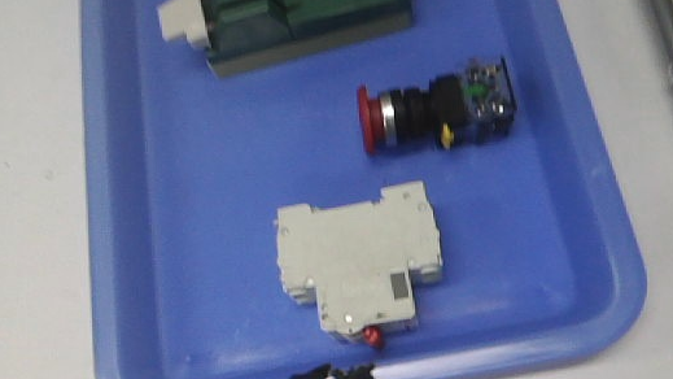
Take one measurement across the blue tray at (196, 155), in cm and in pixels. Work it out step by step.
Physical size ~ 26.6 cm
Edge pixels: (90, 209), (617, 186)
Size in the image = sqrt((617 - 90)**2 + (209 - 186)**2) = 528 px
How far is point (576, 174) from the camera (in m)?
0.306
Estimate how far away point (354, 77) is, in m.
0.370
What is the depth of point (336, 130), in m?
0.362
